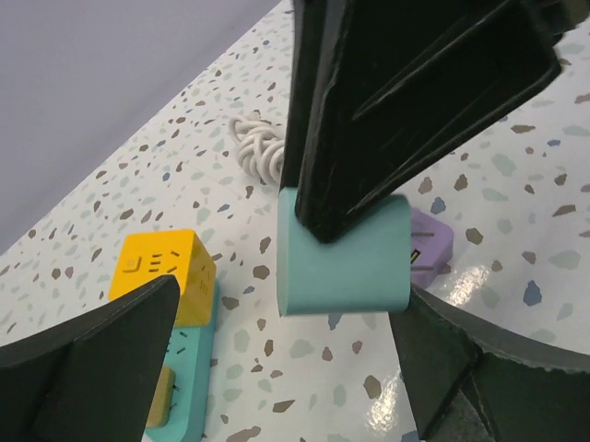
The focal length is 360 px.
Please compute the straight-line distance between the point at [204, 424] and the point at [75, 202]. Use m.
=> 0.404
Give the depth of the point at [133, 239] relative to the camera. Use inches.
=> 11.2
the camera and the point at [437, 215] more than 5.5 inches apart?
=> Yes.
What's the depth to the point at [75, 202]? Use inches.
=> 20.7
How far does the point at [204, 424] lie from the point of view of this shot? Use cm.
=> 28.2
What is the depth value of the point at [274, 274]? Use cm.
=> 33.8
